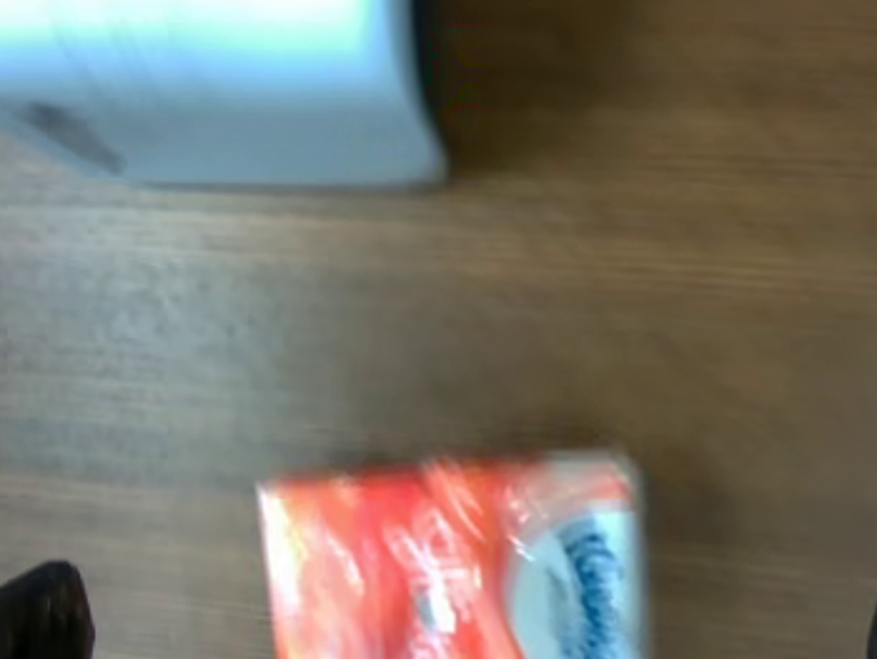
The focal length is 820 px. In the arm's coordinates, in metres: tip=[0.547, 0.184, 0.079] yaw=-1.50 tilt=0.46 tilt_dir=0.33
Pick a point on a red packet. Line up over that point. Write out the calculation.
Red packet: pixel (452, 567)
Going straight down, the gripper lands at: (519, 501)
Gap right in the picture ~ -0.013 m
Gap up in the picture ~ -0.013 m
Picture right, in the arm's axes = (cos(yaw), sin(yaw)) = (cos(-1.50), sin(-1.50)) = (0.071, -0.997)
Picture up, in the arm's axes = (-sin(yaw), cos(yaw)) = (0.997, 0.071)
Move = gap right * picture right + gap up * picture up = -0.013 * (0.071, -0.997) + (-0.013) * (0.997, 0.071) = (-0.014, 0.012) m
Goal = tip + move = (0.547, 0.184) + (-0.014, 0.012) = (0.533, 0.196) m
Distance to move = sqrt((-0.014)**2 + 0.012**2) = 0.018 m
Lined up before the move (within 0.02 m)? 0.018 < 0.02, so yes
